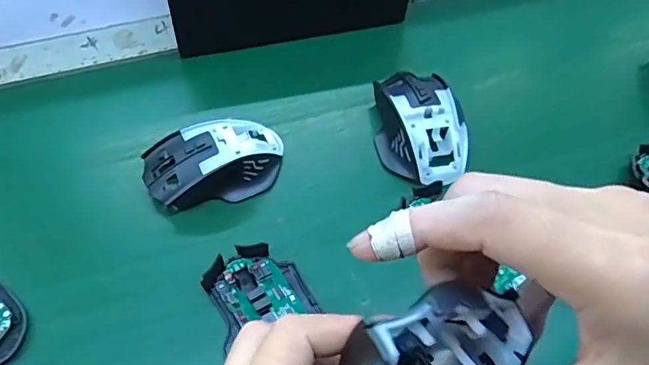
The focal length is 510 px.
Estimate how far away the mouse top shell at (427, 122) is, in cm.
43.2
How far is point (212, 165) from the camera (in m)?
0.399
